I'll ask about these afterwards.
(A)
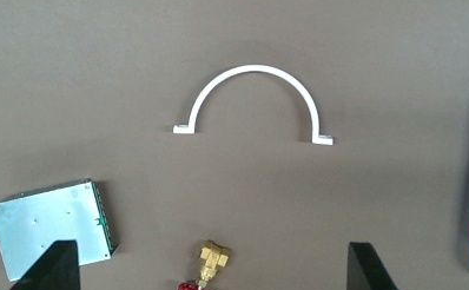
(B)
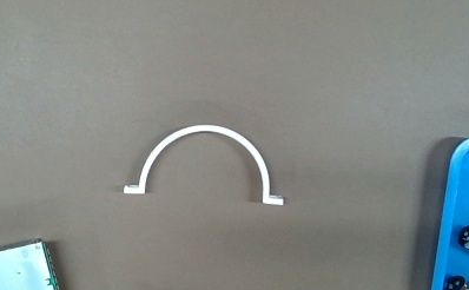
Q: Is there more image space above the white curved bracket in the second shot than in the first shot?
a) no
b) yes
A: b
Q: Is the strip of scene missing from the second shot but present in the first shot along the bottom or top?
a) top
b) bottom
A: b
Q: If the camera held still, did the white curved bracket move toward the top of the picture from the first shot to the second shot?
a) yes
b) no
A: b
